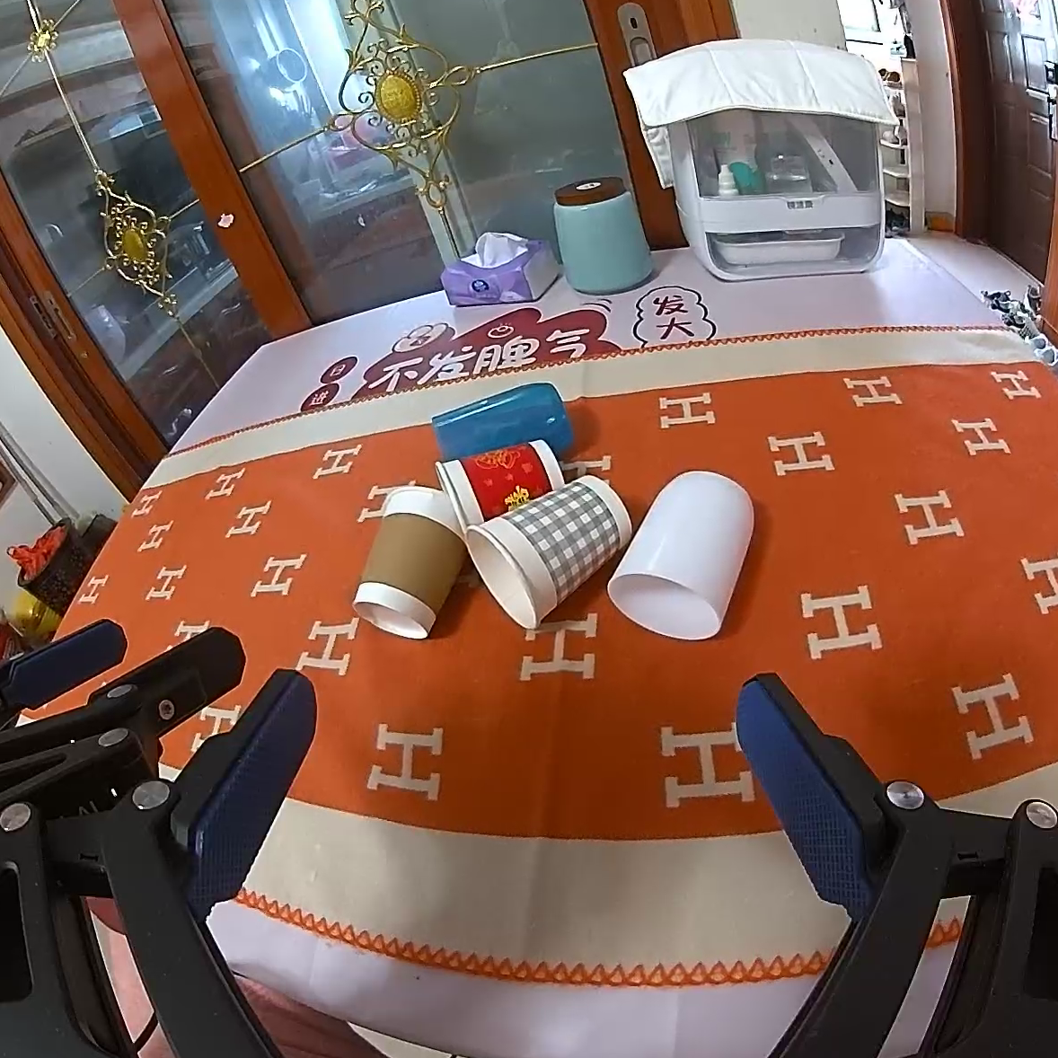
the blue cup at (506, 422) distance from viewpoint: 16.6 inches
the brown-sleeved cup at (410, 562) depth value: 13.7 inches
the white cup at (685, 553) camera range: 11.4 inches
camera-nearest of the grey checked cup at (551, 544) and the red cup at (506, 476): The grey checked cup
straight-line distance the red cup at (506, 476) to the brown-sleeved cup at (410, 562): 3.4 inches
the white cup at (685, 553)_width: 2.6 inches
